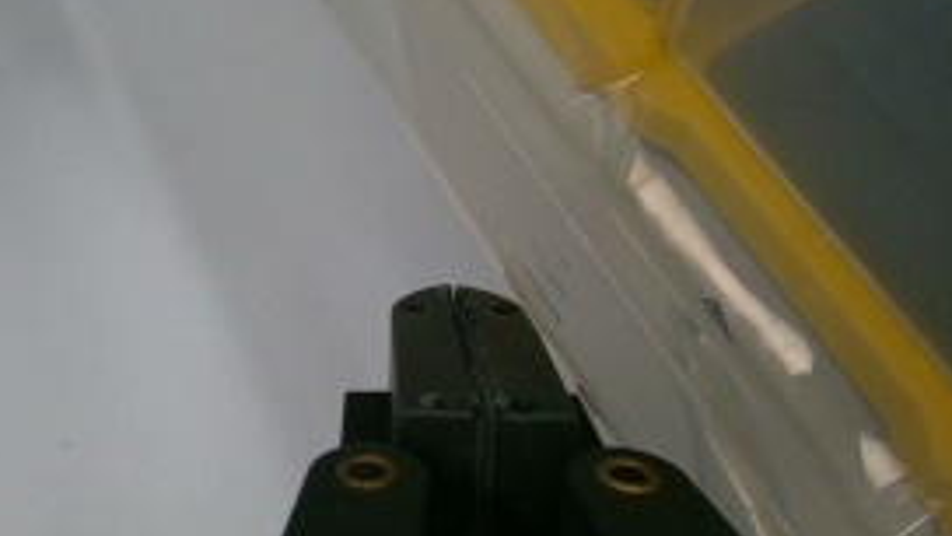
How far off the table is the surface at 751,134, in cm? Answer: 2.7 cm
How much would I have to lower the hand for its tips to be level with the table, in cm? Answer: 7.0 cm
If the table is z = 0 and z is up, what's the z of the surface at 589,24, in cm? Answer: 2.6 cm
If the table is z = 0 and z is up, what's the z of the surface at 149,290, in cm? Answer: 0.0 cm
